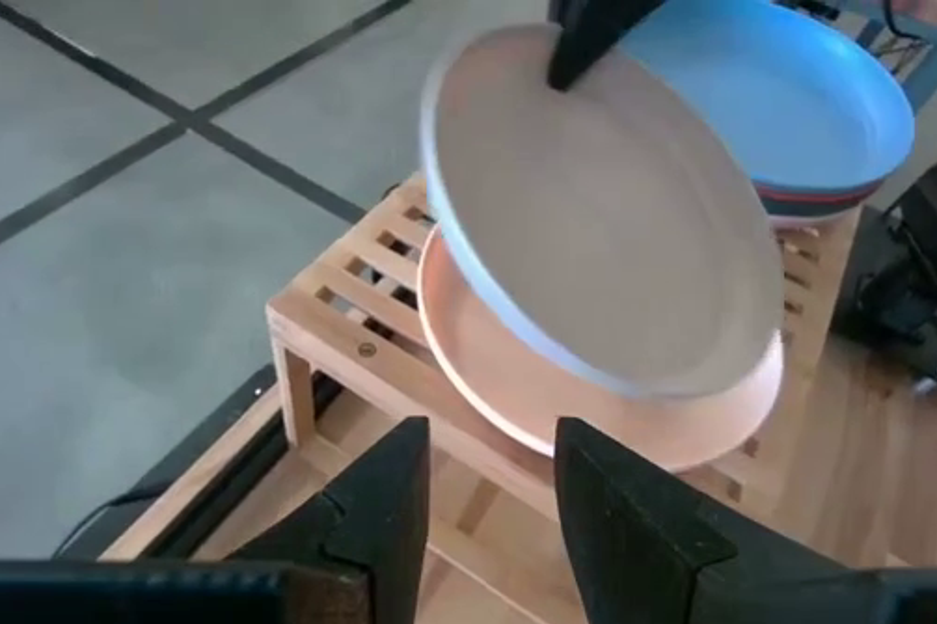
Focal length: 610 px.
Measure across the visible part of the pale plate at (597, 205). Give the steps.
Actual size ≈ 18.0 cm
Edges: (458, 54), (737, 379)
Apparent size = √((737 − 458)² + (379 − 54)²) = 428 px
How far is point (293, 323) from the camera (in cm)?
29.7
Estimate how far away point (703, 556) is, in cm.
6.1
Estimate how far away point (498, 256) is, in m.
0.24
